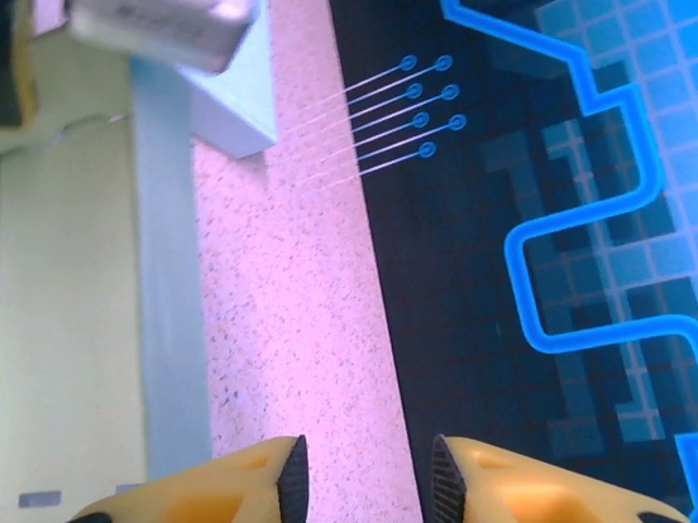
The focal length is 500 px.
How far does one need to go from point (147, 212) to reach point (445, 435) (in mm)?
429

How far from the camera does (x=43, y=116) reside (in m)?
0.19

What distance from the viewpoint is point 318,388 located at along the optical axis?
39.7 cm

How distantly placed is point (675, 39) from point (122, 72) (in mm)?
496

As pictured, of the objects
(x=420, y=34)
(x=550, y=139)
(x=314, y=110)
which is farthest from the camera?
(x=420, y=34)

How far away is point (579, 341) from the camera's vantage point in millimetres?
456

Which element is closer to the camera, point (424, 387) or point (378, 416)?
point (378, 416)

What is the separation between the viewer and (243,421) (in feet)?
1.03

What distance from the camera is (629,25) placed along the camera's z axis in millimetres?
472

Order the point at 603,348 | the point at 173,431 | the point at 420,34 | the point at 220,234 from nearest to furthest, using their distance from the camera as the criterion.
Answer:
the point at 173,431
the point at 220,234
the point at 603,348
the point at 420,34

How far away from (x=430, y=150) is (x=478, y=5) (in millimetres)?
167

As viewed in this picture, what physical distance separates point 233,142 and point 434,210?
25.5cm

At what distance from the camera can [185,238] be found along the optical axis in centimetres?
16.8

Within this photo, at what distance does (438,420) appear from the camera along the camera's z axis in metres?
0.51

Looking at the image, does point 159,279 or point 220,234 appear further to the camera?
point 220,234

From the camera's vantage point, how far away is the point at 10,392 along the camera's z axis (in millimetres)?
194

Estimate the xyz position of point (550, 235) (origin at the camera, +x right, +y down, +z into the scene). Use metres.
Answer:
(0.198, -0.025, 0.481)

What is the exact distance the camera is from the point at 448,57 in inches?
21.81

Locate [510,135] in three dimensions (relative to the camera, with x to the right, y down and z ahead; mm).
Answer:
(167, -130, 511)

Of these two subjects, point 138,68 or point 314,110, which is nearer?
point 138,68

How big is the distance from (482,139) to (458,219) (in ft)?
0.29

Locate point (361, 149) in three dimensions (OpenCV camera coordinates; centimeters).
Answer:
(1.5, -13.2, 59.0)

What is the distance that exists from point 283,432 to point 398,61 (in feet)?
1.44
